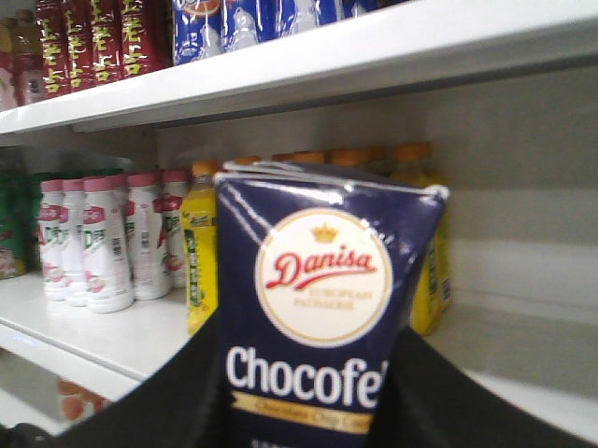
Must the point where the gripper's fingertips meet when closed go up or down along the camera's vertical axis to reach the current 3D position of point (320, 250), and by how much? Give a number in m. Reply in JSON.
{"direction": "up", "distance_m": 0.023}

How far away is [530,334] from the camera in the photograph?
0.542 m

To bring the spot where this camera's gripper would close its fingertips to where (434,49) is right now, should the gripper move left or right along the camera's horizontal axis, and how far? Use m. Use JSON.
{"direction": "right", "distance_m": 0.070}

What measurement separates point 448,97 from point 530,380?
33.8 centimetres

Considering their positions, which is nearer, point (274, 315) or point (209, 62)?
point (274, 315)

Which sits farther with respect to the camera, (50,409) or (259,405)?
(50,409)

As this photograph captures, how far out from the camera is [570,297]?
54.6 centimetres

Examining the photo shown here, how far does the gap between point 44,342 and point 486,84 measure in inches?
25.81

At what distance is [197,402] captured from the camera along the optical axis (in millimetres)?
74

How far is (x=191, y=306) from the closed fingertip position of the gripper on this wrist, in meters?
0.451

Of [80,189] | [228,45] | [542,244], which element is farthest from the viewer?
[80,189]

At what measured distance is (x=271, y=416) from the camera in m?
0.081

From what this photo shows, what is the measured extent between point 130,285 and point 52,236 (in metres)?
0.138

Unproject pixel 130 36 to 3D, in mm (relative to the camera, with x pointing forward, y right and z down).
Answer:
(572, -207, -211)

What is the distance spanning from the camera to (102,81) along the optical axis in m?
0.603

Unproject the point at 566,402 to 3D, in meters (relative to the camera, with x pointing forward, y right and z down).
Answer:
(0.405, 0.233, 0.170)

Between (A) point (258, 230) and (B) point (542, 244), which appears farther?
(B) point (542, 244)

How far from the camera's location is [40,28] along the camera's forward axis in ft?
2.187

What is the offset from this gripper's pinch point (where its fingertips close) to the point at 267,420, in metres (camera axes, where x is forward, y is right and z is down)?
(-0.039, -0.006, 0.007)

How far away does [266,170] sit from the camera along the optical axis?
0.294 feet

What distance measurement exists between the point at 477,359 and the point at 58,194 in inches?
24.03

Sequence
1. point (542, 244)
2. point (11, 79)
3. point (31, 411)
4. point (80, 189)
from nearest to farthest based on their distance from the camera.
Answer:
point (542, 244) < point (80, 189) < point (11, 79) < point (31, 411)

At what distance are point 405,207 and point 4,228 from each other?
1026 millimetres

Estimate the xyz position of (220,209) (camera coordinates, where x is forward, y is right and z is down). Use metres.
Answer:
(0.087, -0.015, 0.000)

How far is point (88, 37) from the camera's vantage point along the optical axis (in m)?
0.618

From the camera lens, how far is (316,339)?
0.078 metres
